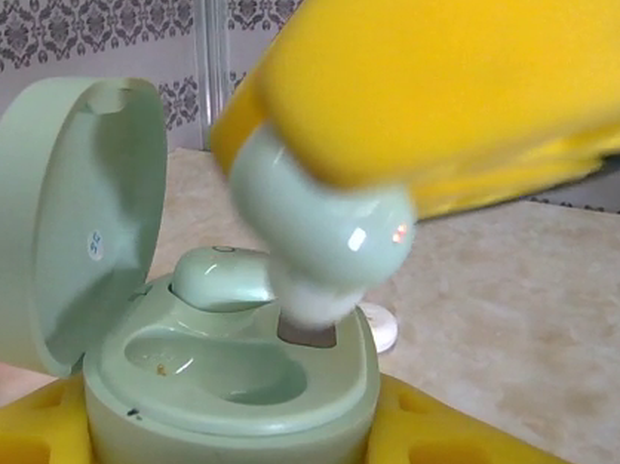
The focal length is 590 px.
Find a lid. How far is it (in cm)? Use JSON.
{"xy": [64, 226], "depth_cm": 8.7}
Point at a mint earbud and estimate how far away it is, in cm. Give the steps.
Pixel: (331, 257)
Edges: (236, 207), (390, 274)
Apparent size = sqrt((390 - 236)^2 + (274 - 207)^2) = 168 px
True size ≈ 1.8 cm
Distance = focal length * true size / apparent size = 590 * 1.8 / 168 = 6.3 cm
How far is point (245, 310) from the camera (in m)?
0.092
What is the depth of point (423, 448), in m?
0.068
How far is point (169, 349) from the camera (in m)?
0.080
